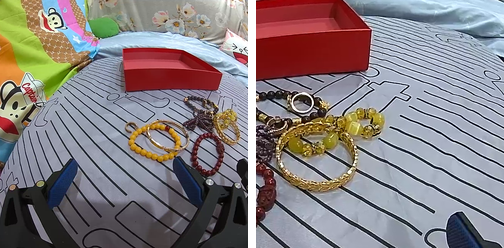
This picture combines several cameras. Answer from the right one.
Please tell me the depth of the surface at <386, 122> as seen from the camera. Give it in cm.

22.3 cm

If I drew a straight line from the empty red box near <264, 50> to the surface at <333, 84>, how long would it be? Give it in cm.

8.2 cm

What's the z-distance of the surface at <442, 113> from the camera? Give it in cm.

24.4 cm

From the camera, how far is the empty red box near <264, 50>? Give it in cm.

23.8 cm

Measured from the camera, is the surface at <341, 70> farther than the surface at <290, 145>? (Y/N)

Y

